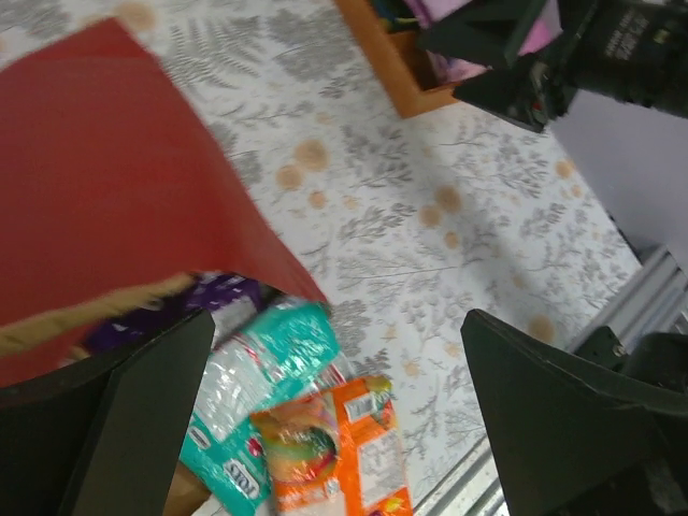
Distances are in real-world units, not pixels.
### Say how far point (583, 160) is from point (573, 313).
About 263 mm.

### Less than 300 mm from the camera: is that where point (583, 160) is? Reply YES or NO.
NO.

### Which one is closer up, point (447, 413) or point (573, 313)?
Point (447, 413).

### Do you think point (578, 46) or point (515, 91) is closer to the camera?
Point (578, 46).

### What distance separates point (657, 273) from the camera?
About 635 mm.

### depth from camera for point (658, 169)
About 606 mm.

